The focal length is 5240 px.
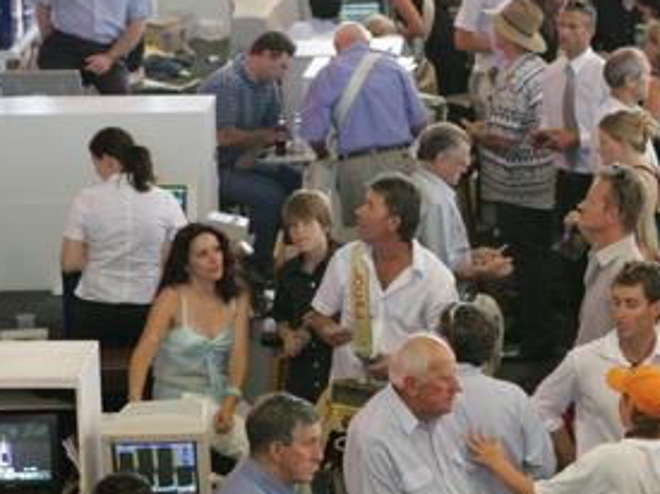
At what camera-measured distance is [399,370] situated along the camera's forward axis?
39.6 feet

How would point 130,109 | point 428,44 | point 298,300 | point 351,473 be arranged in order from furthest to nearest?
1. point 428,44
2. point 130,109
3. point 298,300
4. point 351,473

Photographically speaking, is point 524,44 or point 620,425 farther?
point 524,44

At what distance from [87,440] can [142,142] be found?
207 inches

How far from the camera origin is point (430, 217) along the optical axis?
16152 millimetres

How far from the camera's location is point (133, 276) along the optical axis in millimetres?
16806

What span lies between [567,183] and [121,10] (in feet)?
13.9

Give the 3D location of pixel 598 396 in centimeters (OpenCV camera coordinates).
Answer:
(67, 37, 1301)

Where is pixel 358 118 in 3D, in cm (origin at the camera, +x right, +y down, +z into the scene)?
(10, -46, 1880)

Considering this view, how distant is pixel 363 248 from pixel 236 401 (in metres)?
0.76

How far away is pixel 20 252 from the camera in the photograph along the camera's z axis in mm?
18714

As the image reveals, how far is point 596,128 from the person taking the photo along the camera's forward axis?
58.8ft

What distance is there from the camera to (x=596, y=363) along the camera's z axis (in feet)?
42.8

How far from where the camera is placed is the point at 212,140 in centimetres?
1872

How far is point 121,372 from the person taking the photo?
1680 cm

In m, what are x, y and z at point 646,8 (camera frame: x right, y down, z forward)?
(1.27, -0.96, 20.94)

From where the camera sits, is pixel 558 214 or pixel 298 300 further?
pixel 558 214

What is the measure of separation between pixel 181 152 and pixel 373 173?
0.71 metres

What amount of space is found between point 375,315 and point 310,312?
32cm

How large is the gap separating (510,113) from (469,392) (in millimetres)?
6173

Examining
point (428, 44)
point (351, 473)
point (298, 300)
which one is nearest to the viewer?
point (351, 473)

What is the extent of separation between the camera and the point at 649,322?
42.6ft

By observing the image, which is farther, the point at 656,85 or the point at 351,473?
the point at 656,85
